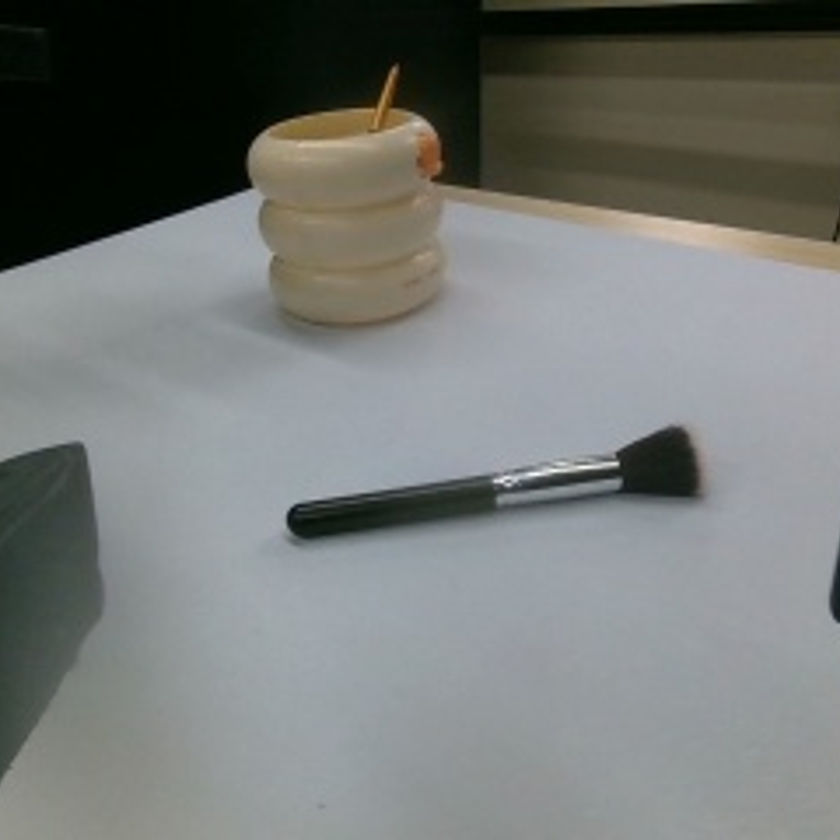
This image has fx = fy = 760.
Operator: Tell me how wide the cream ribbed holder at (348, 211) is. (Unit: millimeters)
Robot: approx. 95 millimeters
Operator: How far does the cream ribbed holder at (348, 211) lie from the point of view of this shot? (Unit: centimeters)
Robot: approx. 38.2 centimeters
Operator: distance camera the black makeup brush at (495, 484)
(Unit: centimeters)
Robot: approx. 26.9 centimeters
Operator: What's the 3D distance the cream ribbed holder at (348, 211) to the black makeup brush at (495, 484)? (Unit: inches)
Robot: approx. 7.1 inches
